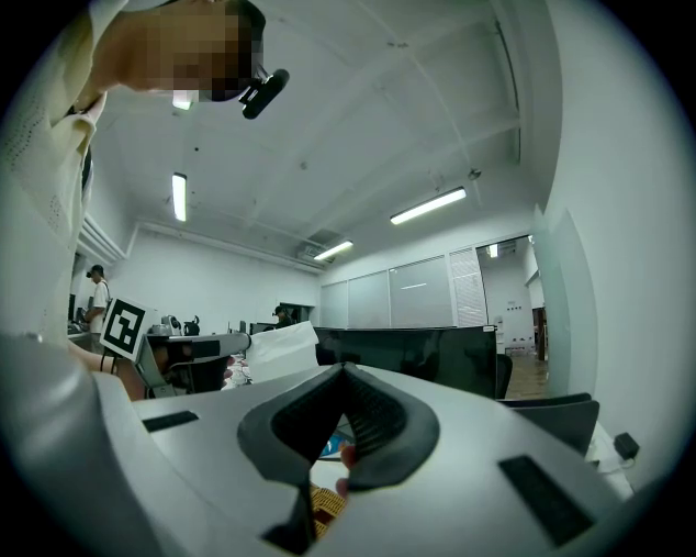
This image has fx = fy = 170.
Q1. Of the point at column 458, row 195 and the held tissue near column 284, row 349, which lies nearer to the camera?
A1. Looks like the held tissue near column 284, row 349.

